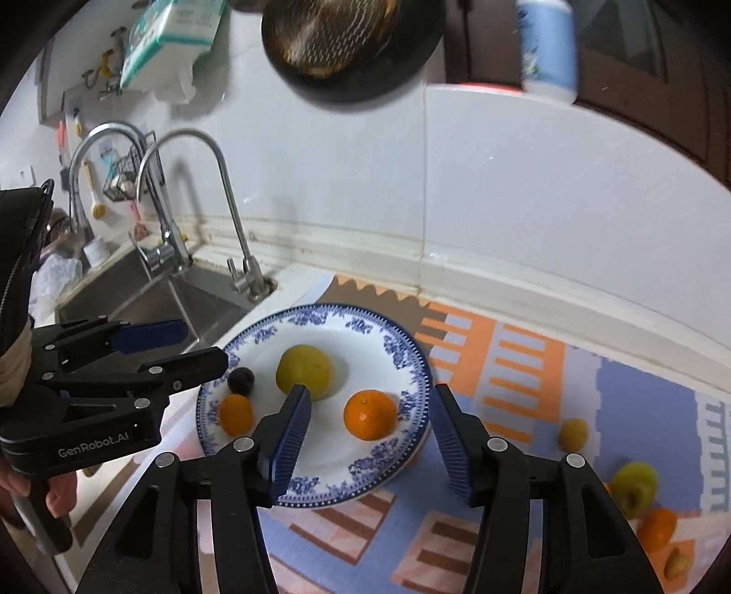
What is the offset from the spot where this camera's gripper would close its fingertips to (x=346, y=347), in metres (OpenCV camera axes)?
(-0.024, -0.004, 0.149)

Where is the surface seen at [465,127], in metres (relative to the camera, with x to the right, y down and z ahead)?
(0.093, -0.181, 0.217)

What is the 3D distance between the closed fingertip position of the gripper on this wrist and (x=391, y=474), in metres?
0.085

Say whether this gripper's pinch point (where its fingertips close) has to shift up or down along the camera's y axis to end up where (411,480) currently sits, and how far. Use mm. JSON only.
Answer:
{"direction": "down", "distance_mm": 84}

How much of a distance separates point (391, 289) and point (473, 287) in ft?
0.324

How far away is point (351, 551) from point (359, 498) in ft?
0.135

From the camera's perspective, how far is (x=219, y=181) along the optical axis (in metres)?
0.429

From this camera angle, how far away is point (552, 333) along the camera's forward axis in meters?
0.273

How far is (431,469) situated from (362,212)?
29.6cm

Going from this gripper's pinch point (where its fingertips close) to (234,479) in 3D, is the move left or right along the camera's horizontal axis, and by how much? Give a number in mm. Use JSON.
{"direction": "left", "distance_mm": 37}

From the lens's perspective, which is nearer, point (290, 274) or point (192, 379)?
point (192, 379)

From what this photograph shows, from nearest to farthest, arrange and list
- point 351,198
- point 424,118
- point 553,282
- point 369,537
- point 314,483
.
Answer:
1. point 369,537
2. point 314,483
3. point 424,118
4. point 553,282
5. point 351,198

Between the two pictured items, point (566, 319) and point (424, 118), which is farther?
point (566, 319)

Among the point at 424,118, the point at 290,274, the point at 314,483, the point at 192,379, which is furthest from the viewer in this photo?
the point at 290,274

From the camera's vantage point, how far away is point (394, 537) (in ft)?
0.475

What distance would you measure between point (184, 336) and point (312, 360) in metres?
0.100

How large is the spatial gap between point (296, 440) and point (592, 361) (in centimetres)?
30.6

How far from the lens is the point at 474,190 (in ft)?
0.840

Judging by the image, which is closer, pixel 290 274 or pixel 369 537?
pixel 369 537

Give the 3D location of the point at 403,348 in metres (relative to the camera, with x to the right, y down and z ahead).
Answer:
(0.032, 0.032, 0.263)

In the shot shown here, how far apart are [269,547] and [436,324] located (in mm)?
263

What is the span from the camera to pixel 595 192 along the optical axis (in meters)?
0.186

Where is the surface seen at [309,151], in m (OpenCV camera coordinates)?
(-0.078, -0.212, 0.315)

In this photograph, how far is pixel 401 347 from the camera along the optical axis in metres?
0.264

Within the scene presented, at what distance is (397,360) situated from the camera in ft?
0.838

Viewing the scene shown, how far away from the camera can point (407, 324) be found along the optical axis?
0.302 meters

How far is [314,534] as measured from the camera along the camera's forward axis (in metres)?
0.147
